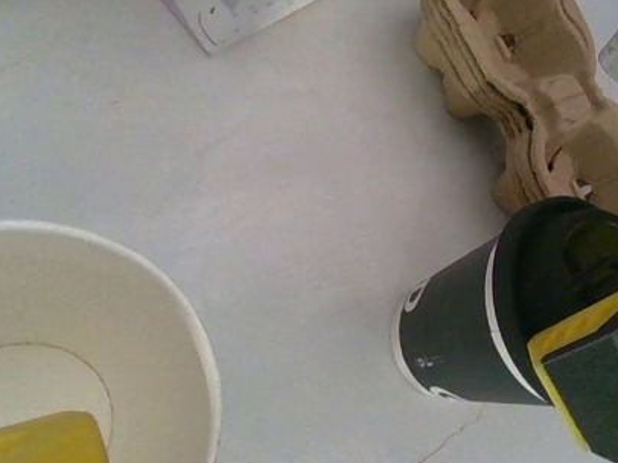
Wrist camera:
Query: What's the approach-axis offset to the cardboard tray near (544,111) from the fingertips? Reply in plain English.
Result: Along the gripper's pointing direction, the cardboard tray near (544,111) lies ahead of the fingertips by 26.8 cm.
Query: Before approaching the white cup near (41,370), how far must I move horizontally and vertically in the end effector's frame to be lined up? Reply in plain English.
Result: The sideways and vertical offset from the gripper's axis to the white cup near (41,370) is 13.1 cm to the left and 7.3 cm down.
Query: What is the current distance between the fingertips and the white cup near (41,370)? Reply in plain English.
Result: The gap from the gripper tips to the white cup near (41,370) is around 18.1 cm.
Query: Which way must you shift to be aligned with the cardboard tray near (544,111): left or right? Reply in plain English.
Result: To line up with the cardboard tray near (544,111), the gripper must shift right.
